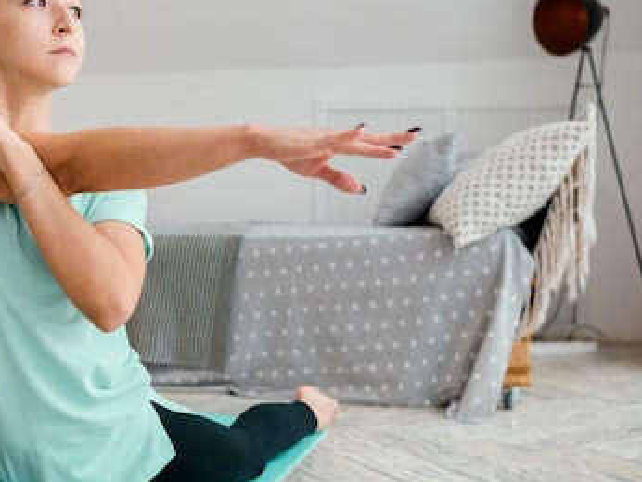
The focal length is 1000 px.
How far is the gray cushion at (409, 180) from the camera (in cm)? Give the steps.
Opposite edges: (448, 133), (387, 227)
Real size: about 31.5 cm
Apparent size = sqrt((448 - 387)^2 + (227 - 133)^2) = 112 px
Distance = focal length * real size / apparent size = 1000 * 31.5 / 112 = 281.2 cm
